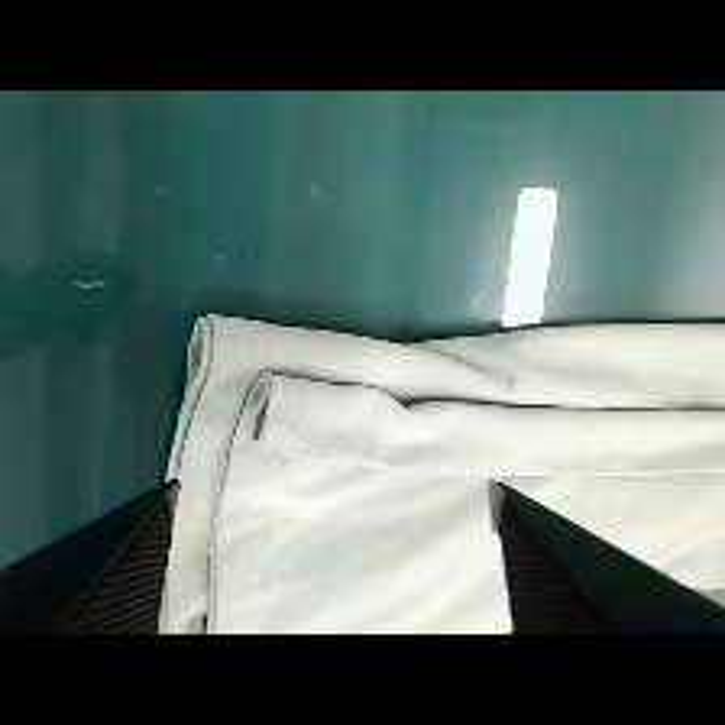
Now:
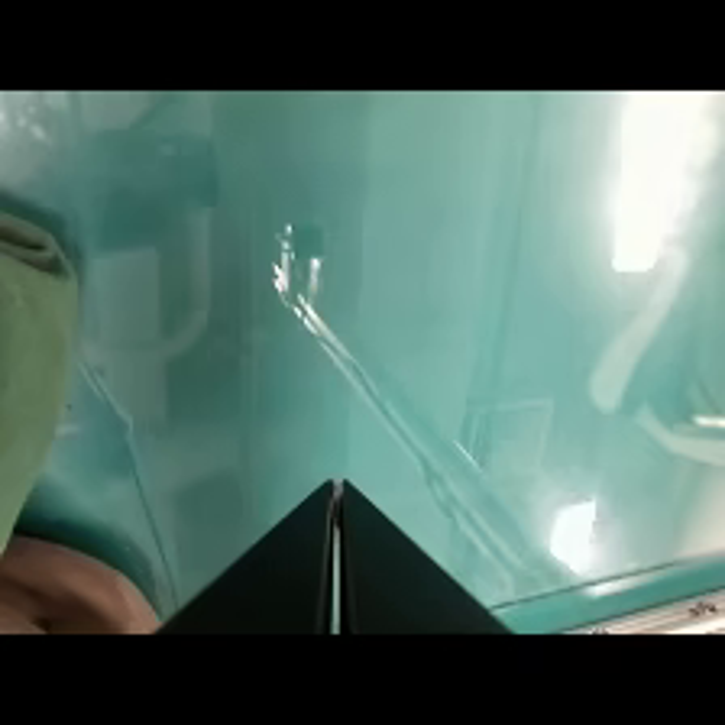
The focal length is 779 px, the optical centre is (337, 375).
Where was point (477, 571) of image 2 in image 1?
out of view
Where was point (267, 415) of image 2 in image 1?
out of view
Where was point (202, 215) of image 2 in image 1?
out of view
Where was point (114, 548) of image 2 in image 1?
out of view
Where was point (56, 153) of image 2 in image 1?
out of view
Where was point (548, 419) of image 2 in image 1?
out of view
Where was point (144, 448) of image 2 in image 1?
out of view
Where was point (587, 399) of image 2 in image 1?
out of view
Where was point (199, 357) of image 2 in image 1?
out of view
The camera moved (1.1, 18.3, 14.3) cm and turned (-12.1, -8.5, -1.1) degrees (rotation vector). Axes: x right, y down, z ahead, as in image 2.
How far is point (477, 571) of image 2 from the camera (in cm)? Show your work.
In image 1: out of view, so can't triangulate
Depth ≈ 36.3 cm
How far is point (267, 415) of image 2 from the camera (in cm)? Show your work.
In image 1: out of view, so can't triangulate
Depth ≈ 28.8 cm
